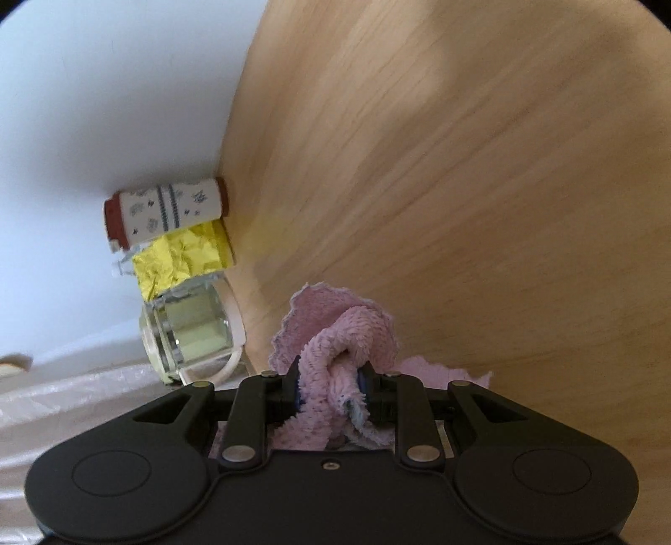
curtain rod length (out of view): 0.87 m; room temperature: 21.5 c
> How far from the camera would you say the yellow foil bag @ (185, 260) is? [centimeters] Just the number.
47.8
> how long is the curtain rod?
0.87 m
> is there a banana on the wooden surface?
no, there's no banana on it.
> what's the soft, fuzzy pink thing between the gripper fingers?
it's a pink cloth, like a small towel or rag.
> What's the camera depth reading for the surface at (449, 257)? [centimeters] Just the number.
14.4
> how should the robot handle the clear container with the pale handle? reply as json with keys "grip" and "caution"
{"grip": "close gently around the handle or the body", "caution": "it might be breakable, so don't squeeze hard or knock it over"}
